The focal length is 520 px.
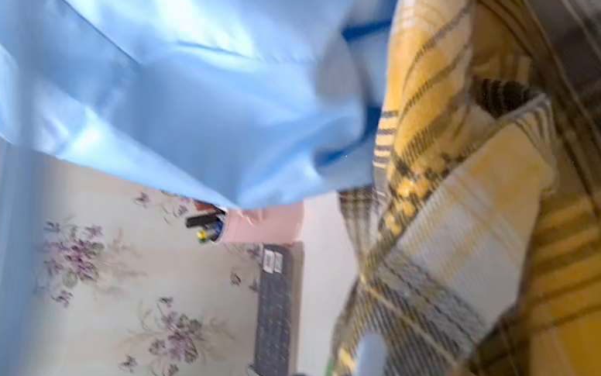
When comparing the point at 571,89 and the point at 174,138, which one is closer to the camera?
the point at 571,89

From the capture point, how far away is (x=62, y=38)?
209mm

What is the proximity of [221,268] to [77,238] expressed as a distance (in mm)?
236

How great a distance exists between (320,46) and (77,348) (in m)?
0.745

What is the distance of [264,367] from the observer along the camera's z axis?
81.7 cm

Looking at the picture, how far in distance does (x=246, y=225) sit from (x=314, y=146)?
1.600 ft

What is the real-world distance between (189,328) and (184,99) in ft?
2.345

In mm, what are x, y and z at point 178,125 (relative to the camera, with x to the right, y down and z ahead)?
(-56, -29, 242)

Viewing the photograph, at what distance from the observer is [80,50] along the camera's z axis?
8.42 inches

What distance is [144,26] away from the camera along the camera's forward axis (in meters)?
0.217

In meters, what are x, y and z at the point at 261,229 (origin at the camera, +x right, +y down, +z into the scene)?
(-0.052, 0.049, 0.750)

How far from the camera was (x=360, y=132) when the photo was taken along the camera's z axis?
26.0 centimetres

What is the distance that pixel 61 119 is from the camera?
0.226 metres

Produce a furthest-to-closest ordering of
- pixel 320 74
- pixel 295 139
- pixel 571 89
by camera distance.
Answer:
1. pixel 295 139
2. pixel 320 74
3. pixel 571 89

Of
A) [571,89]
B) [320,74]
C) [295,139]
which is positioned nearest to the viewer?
[571,89]

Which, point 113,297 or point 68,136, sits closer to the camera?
point 68,136

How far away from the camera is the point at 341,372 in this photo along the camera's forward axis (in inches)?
3.73

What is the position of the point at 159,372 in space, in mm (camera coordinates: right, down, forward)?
(-217, 260, 870)

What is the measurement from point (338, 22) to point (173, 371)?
30.35 inches

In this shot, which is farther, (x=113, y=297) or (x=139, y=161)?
(x=113, y=297)

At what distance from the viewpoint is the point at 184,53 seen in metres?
0.230

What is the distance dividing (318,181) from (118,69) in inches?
4.25

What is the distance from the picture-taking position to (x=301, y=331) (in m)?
0.740
